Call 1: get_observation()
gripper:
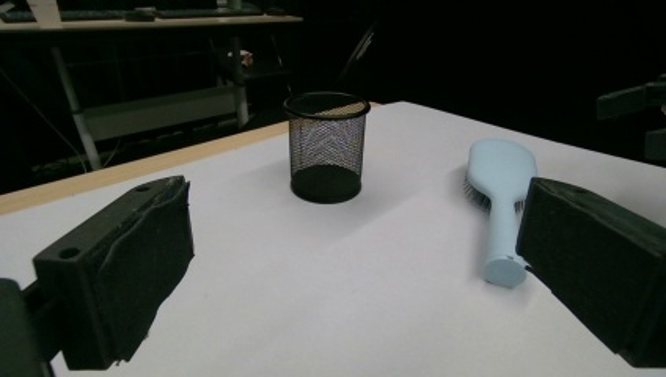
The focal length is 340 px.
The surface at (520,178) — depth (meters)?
approximately 0.352 m
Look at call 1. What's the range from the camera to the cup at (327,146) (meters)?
approximately 0.337 m
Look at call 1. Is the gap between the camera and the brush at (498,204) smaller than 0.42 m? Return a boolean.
true
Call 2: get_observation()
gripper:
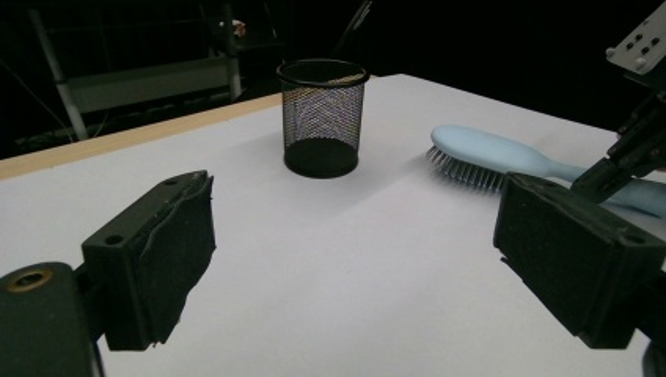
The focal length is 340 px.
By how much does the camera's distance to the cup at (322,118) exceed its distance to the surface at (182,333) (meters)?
approximately 0.113 m
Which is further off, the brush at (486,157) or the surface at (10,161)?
the surface at (10,161)
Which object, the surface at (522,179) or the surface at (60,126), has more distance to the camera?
the surface at (60,126)
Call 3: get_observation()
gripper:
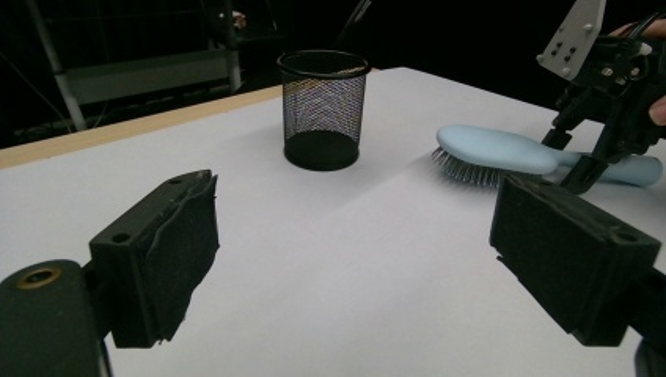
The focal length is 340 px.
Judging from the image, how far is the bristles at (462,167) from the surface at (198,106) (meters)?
approximately 0.399 m
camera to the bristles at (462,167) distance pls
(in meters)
approximately 0.350 m
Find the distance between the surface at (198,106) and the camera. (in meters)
approximately 0.527 m
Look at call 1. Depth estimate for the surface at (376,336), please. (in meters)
approximately 0.229 m
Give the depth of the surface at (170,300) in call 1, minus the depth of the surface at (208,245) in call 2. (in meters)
0.158 m
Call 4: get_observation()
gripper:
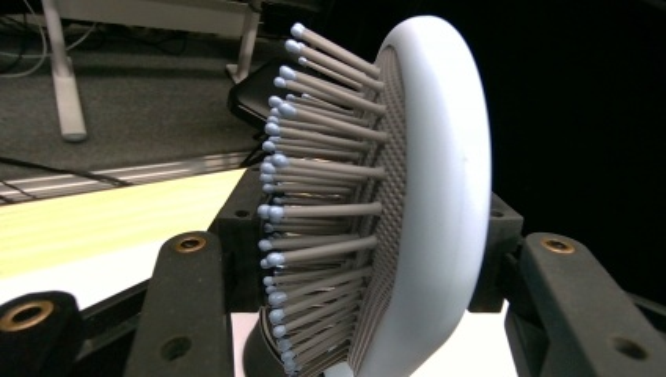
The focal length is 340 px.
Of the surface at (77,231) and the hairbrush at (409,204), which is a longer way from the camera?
the surface at (77,231)
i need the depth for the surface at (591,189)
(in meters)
approximately 0.890 m
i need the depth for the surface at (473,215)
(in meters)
approximately 0.062 m
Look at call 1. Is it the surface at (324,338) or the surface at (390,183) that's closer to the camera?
the surface at (324,338)
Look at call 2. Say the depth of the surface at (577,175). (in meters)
approximately 0.324 m
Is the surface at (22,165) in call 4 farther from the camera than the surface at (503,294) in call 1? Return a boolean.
true
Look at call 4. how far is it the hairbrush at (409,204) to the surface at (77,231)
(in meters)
approximately 0.398 m
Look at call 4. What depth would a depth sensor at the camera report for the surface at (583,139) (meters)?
approximately 0.883 m
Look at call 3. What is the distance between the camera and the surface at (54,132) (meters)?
approximately 1.573 m
